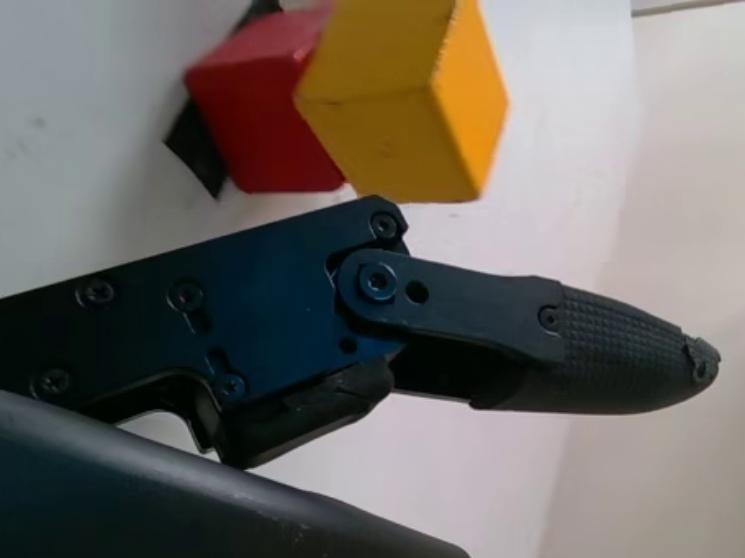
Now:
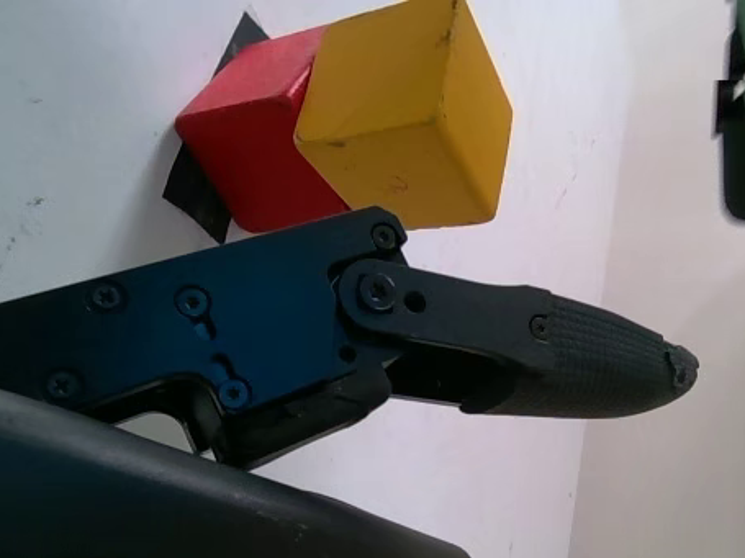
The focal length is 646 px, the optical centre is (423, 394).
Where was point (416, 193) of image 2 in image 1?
[405, 162]
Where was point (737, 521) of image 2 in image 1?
[702, 553]
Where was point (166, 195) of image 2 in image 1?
[167, 142]
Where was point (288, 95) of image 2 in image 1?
[294, 56]
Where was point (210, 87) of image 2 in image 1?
[220, 46]
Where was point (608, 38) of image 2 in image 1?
[620, 73]
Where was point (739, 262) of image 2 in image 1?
[727, 302]
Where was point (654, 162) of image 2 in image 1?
[654, 198]
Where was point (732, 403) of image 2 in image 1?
[708, 437]
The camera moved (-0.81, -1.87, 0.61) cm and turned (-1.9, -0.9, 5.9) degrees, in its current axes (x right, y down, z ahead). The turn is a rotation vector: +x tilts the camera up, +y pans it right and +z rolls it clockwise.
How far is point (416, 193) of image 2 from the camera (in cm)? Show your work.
In image 1: (405, 162)
Lens distortion: small
With the camera's turn undone = (405, 162) rotated by (1.9, 0.9, -5.9) degrees = (390, 140)
Disparity in y = 140 - 193 = -53 px
Pixels from centre = 140 - 394 = -254 px
Depth = (focal length × move down - pixels from centre × move ahead) / disparity = (646 × (-1.87) - (-254) × 0.61) / (-53) = (-1208.02 - (-154.94)) / (-53) = -1053.08 / (-53) = 19.9 cm
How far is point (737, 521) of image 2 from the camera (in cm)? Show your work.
In image 1: (702, 553)
Lens distortion: small
With the camera's turn undone = (702, 553) rotated by (1.9, 0.9, -5.9) degrees = (726, 502)
Disparity in y = 502 - 521 = -19 px
Pixels from centre = 502 - 394 = 108 px
Depth = (focal length × move down - pixels from centre × move ahead) / disparity = (646 × (-1.87) - 108 × 0.61) / (-19) = (-1208.02 - 65.88) / (-19) = -1273.9 / (-19) = 67.0 cm
